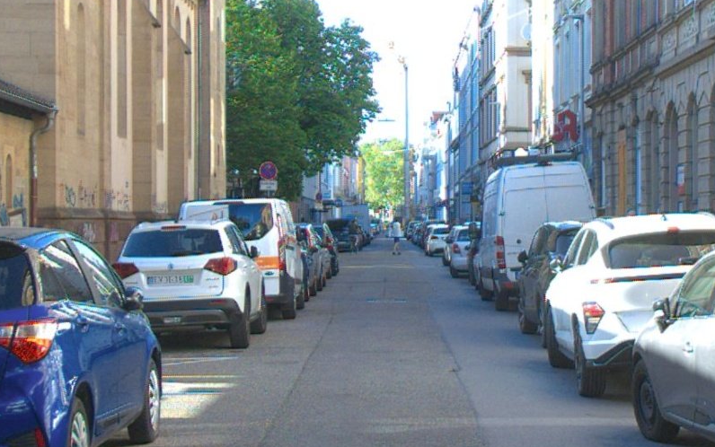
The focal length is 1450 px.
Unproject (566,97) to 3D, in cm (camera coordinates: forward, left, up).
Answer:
(4822, -697, 401)

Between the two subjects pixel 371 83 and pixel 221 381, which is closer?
pixel 221 381

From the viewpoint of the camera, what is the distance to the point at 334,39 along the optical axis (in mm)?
67977

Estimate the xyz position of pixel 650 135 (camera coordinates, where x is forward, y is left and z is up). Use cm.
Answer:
(3318, -676, 192)

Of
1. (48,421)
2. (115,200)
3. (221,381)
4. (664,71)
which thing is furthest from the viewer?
(115,200)

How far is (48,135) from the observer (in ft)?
87.5

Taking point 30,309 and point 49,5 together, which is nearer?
point 30,309

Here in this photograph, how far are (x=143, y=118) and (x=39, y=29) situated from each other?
35.5 ft

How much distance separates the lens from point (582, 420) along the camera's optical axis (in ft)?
38.3

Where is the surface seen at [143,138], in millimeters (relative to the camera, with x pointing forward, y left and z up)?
(37436, 5476, 2075)

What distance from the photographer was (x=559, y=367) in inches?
629

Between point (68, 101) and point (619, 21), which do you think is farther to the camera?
point (619, 21)

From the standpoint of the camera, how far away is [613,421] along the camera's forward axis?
11.7 meters

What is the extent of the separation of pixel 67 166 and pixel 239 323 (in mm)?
10607

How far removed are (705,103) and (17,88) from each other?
41.1 ft

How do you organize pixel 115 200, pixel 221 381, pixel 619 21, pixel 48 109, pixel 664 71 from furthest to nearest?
pixel 619 21 → pixel 115 200 → pixel 664 71 → pixel 48 109 → pixel 221 381

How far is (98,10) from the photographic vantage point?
3077cm

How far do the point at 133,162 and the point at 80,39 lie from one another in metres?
7.99

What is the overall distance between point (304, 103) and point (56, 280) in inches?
2335

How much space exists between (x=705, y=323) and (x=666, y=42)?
73.3ft

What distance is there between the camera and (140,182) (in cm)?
3743

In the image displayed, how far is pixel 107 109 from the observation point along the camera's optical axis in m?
31.3

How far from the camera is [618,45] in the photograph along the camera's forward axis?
37.3 metres
